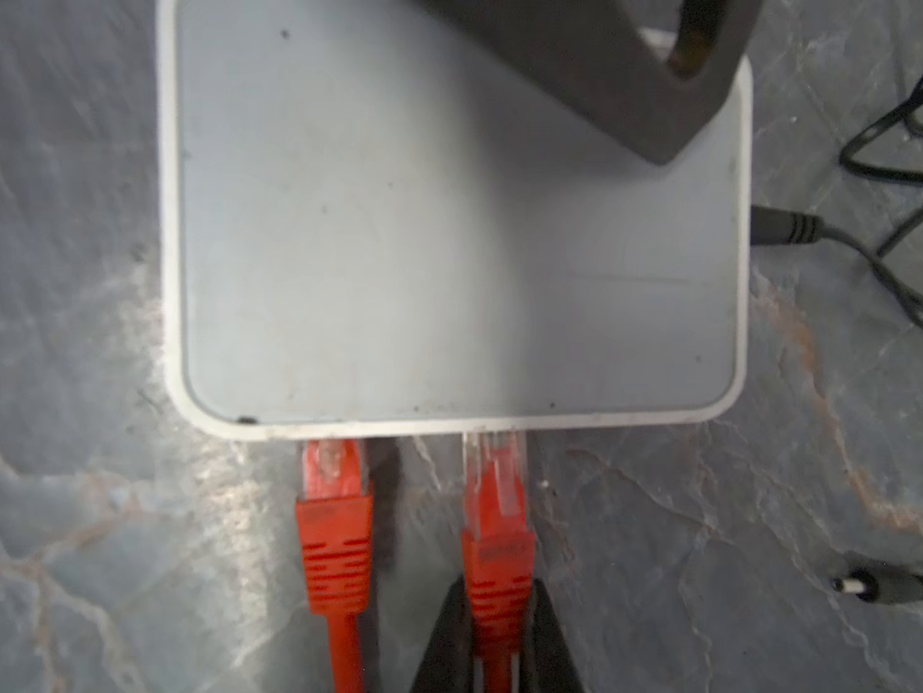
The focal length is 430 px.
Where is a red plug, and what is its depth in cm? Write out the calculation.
Location: (495, 540)
Edge pixels: (468, 594), (529, 594)
Size in the image = 529 - 468 = 61 px
Physical size ≈ 1.2 cm
Depth = focal length × physical size / size in the image = 430 × 1.2 / 61 = 8.5 cm
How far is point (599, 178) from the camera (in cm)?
7.8
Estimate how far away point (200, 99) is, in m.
0.066
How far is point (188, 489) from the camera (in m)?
0.084
